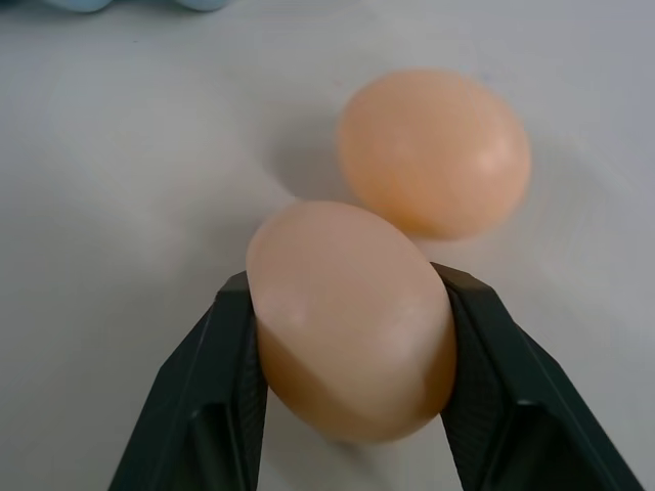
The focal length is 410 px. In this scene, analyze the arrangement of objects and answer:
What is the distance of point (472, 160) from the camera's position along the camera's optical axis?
91mm

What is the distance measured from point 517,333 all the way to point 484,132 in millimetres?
49

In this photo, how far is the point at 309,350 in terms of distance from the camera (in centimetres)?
6.8

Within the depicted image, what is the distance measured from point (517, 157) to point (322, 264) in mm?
58

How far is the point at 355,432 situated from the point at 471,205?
0.182 ft

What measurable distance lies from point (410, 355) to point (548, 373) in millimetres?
21

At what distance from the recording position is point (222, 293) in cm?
7.6

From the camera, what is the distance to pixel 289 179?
0.419 feet

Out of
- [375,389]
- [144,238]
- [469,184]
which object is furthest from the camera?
[144,238]

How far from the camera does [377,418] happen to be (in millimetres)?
68

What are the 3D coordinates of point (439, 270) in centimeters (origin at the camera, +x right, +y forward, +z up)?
(2.6, 8.9, -0.6)

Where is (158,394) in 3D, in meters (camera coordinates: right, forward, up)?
(-0.025, 0.061, -0.023)

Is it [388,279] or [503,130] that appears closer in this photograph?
[388,279]

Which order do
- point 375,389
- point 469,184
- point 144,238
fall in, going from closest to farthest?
point 375,389 < point 469,184 < point 144,238

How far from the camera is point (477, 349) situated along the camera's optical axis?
0.065 metres

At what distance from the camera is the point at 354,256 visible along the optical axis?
0.074m

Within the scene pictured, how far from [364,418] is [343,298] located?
0.068ft

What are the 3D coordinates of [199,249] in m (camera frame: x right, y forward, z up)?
(-0.035, 0.115, -0.002)

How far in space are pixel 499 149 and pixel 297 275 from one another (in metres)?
0.057

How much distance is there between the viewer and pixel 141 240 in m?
0.117

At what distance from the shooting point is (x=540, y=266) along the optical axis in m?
0.111

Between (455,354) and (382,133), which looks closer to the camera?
(455,354)

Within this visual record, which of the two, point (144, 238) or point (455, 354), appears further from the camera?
point (144, 238)
